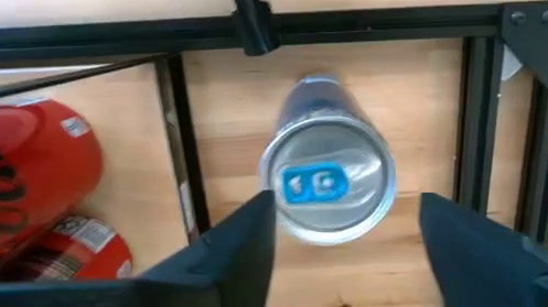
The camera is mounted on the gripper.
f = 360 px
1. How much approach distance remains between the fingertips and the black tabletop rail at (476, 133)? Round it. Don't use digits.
fifteen centimetres
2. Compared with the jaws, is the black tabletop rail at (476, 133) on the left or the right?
right
